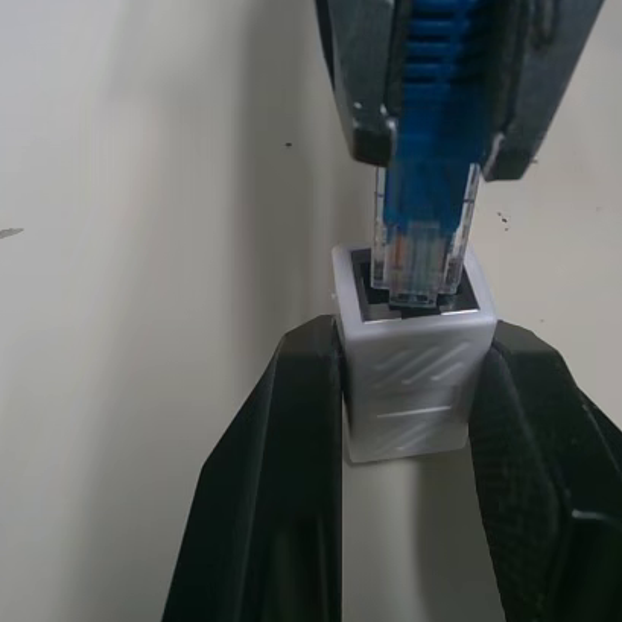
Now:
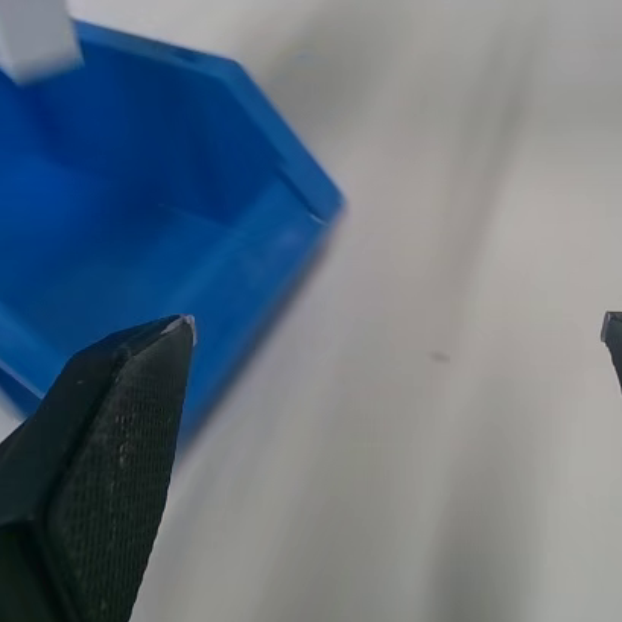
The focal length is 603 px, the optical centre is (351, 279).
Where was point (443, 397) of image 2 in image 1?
[50, 295]
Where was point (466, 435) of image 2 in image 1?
[90, 344]
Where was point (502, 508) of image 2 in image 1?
[158, 443]
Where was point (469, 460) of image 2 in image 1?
[98, 382]
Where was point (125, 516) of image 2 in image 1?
on the gripper
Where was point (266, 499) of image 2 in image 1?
out of view
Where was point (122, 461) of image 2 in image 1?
on the gripper
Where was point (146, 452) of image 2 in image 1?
on the gripper
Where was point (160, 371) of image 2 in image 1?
on the gripper
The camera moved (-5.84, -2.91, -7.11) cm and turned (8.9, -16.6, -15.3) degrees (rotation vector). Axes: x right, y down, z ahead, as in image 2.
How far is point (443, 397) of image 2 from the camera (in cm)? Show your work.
In image 1: (50, 295)
Lens distortion: small
With the camera's turn undone = (50, 295) rotated by (-8.9, 16.6, 15.3) degrees = (237, 332)
Shift in x = 237 − 443 = -206 px
Pixels from centre = 237 − 351 = -114 px
Depth = (focal length × move right − pixels from centre × move ahead) ÷ shift = (603 × (-5.84) − (-114) × (-7.11)) ÷ (-206) = (-3521.52 − 810.54) ÷ (-206) = -4332.06 ÷ (-206) = 21.0 cm
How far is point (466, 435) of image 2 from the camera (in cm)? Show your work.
In image 1: (90, 344)
Lens distortion: small
With the camera's turn undone = (90, 344) rotated by (-8.9, 16.6, 15.3) degrees = (255, 386)
Shift in x = 255 − 466 = -211 px
Pixels from centre = 255 − 351 = -96 px
Depth = (focal length × move right − pixels from centre × move ahead) ÷ shift = (603 × (-5.84) − (-96) × (-7.11)) ÷ (-211) = (-3521.52 − 682.56) ÷ (-211) = -4204.08 ÷ (-211) = 19.9 cm
